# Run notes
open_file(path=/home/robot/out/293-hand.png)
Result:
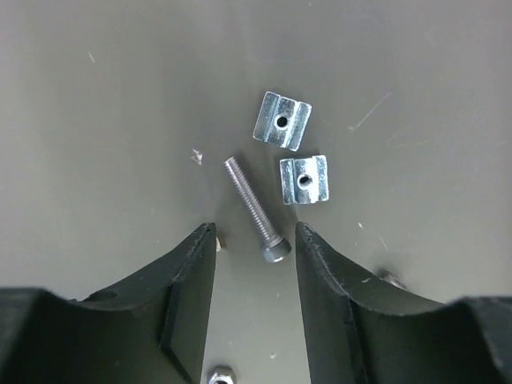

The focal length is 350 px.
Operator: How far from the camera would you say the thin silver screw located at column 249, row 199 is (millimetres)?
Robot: 152
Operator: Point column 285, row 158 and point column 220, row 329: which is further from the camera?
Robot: point column 220, row 329
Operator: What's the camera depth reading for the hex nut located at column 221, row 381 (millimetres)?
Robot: 179
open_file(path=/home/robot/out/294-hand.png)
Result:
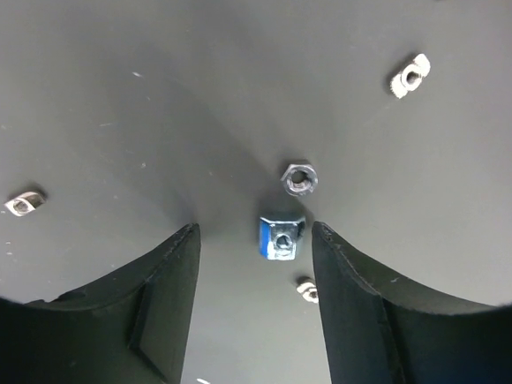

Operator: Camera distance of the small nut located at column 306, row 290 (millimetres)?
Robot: 166
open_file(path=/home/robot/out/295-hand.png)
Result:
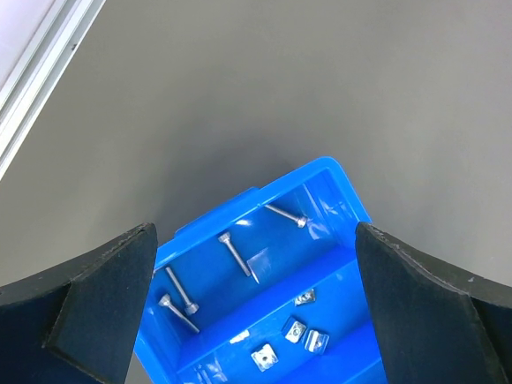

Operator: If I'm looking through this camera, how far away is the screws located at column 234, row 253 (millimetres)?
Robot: 326
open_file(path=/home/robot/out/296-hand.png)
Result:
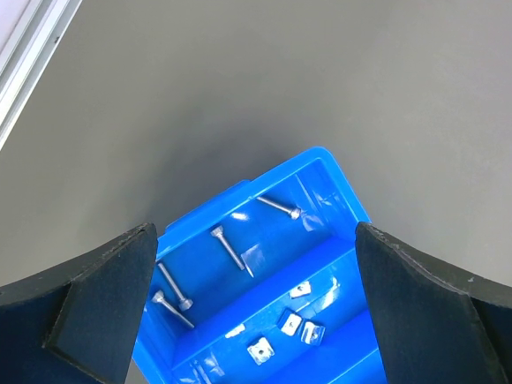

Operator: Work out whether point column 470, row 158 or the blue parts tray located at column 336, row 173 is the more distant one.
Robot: point column 470, row 158
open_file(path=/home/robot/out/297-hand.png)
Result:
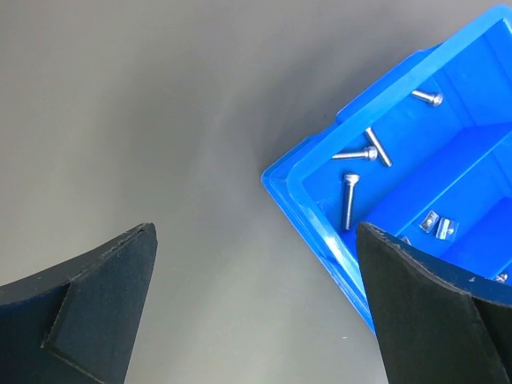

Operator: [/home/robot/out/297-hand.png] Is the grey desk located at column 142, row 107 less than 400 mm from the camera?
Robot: Yes.
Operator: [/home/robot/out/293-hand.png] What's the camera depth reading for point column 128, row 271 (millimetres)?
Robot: 163
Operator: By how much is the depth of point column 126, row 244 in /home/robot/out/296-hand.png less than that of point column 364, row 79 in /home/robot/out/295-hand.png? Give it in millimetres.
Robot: 244
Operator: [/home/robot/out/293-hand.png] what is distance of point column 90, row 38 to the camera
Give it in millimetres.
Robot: 136
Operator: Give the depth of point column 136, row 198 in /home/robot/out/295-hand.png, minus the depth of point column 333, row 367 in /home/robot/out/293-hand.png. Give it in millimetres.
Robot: 251
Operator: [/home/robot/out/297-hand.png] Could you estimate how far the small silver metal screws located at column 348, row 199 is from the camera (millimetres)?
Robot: 291
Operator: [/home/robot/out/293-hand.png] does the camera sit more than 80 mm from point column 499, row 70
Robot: Yes.
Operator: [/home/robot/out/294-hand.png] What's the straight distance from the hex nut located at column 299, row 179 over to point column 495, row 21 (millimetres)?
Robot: 89
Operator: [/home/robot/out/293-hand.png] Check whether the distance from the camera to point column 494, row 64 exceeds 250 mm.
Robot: No.
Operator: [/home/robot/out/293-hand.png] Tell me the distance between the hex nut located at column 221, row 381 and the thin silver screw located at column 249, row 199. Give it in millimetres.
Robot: 100
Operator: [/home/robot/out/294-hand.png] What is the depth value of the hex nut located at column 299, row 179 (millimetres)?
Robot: 142
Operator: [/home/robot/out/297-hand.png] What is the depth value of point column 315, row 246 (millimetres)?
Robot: 292
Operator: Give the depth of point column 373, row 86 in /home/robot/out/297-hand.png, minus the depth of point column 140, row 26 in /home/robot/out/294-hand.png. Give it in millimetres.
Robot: 163
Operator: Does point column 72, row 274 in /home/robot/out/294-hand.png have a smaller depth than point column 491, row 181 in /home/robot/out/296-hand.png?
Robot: Yes.
